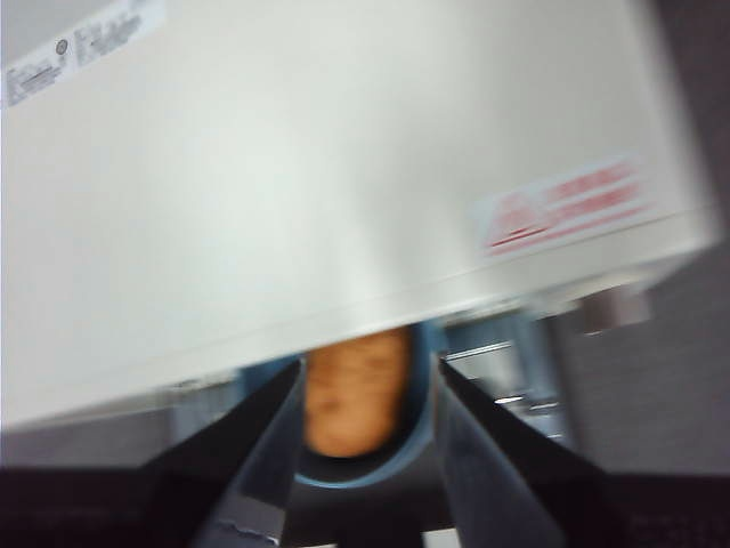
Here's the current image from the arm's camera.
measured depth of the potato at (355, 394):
27.0 cm.
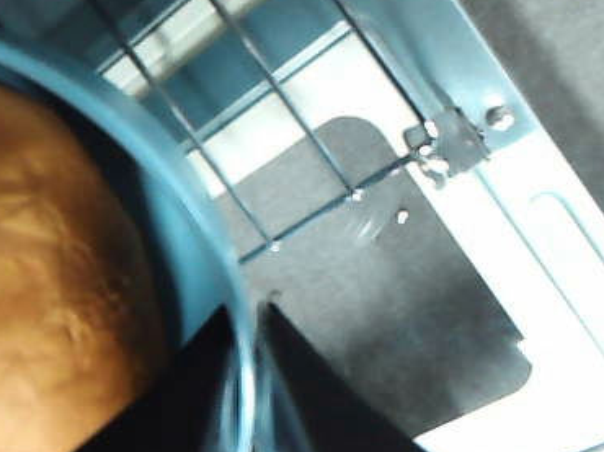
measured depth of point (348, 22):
17.9 cm.
